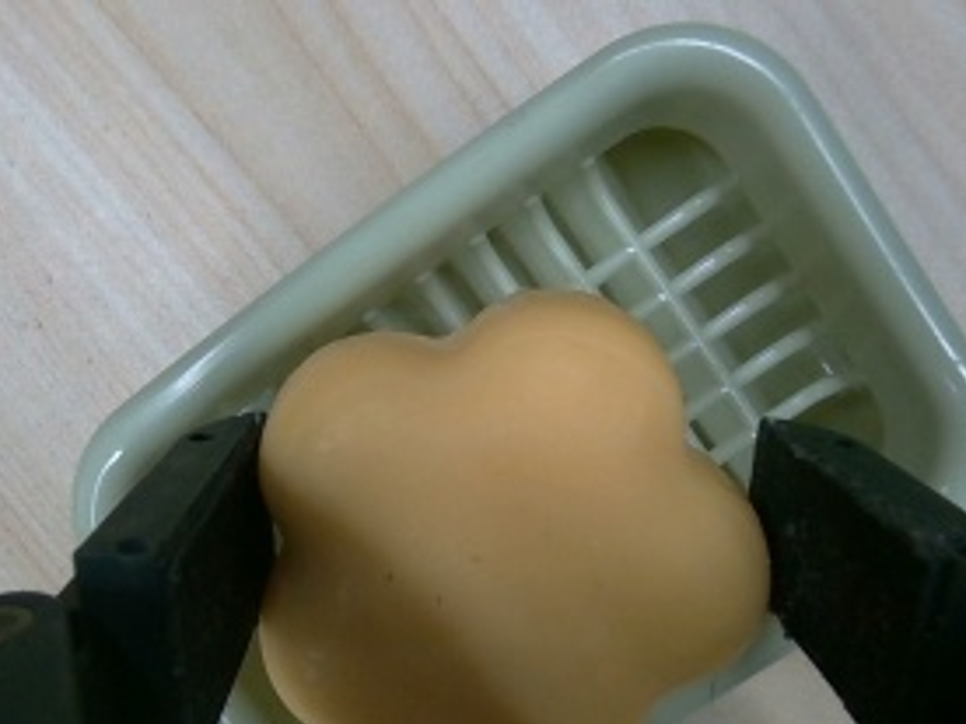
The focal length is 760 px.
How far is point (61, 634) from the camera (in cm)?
6.3
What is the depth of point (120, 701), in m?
0.067
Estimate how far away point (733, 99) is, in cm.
10.4
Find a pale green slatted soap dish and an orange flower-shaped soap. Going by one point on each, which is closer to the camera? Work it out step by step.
Pale green slatted soap dish: at (663, 190), depth ≈ 11.7 cm
Orange flower-shaped soap: at (519, 582), depth ≈ 7.3 cm
Depths: 7.3 < 11.7
Closer: orange flower-shaped soap
